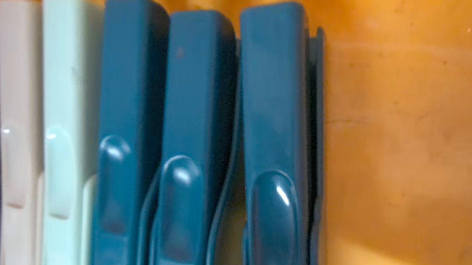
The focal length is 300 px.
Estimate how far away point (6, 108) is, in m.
0.130
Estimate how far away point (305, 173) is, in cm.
8.7
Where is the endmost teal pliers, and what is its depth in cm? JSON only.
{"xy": [276, 103], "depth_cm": 8.6}
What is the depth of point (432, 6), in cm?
10.2
